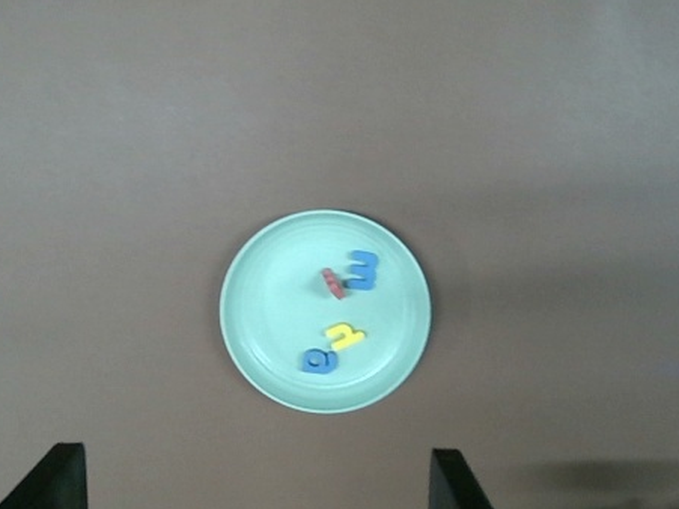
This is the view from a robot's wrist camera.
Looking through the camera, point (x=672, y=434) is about 0.611 metres away.
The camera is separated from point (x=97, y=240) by 0.567 metres.
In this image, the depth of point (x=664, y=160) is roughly 0.568 metres.
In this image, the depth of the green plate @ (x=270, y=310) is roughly 0.579 metres.
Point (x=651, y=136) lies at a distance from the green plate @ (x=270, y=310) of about 0.396 metres.
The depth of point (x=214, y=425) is 0.600 metres.
